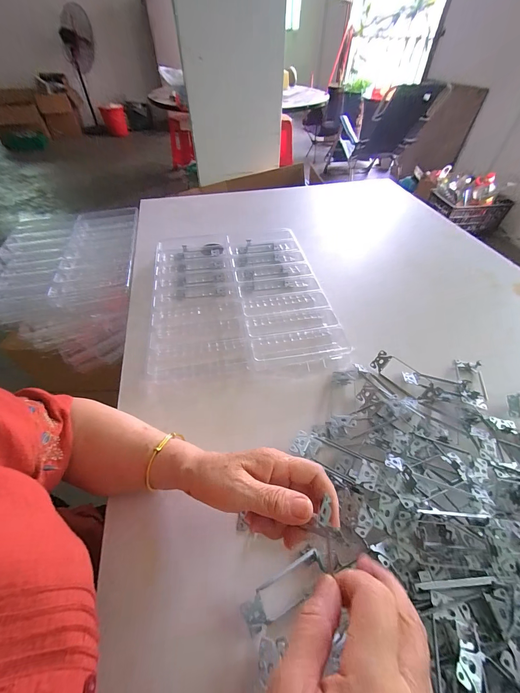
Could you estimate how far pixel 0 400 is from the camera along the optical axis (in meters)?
0.265

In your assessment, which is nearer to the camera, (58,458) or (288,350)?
(58,458)

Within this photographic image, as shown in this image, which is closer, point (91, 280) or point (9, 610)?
point (9, 610)

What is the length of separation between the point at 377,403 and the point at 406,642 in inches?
10.72

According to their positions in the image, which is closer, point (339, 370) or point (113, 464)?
point (113, 464)

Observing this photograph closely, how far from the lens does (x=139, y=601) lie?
286 mm

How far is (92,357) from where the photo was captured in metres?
0.761

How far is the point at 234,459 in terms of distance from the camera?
0.874 ft

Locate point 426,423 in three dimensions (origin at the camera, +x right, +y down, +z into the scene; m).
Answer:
(0.228, 0.106, 0.380)

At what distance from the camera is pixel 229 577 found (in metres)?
0.295

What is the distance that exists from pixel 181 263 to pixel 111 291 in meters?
0.168

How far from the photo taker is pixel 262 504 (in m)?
0.230

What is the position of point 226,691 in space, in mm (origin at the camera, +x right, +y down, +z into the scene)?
(-29, 302, 243)

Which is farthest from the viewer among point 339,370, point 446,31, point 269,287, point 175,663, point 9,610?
point 446,31

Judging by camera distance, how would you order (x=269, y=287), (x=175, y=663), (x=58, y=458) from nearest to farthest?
(x=175, y=663) → (x=58, y=458) → (x=269, y=287)

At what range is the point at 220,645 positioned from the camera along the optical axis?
262 mm

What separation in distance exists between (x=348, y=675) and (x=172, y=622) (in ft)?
0.719

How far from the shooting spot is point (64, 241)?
0.767 meters

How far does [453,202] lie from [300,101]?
1.270 m

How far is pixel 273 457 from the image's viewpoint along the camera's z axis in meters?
0.261

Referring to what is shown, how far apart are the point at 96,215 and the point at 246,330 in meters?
0.659

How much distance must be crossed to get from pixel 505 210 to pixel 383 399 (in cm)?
220.1

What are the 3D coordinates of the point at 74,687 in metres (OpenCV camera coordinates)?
(-0.121, 0.223, 0.182)
